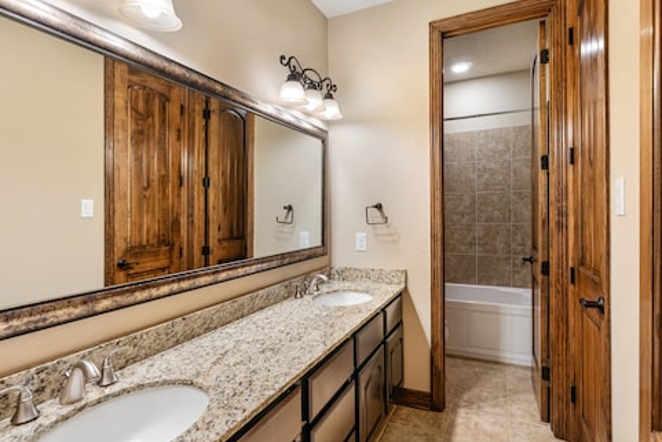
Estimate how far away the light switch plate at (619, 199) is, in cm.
116.6
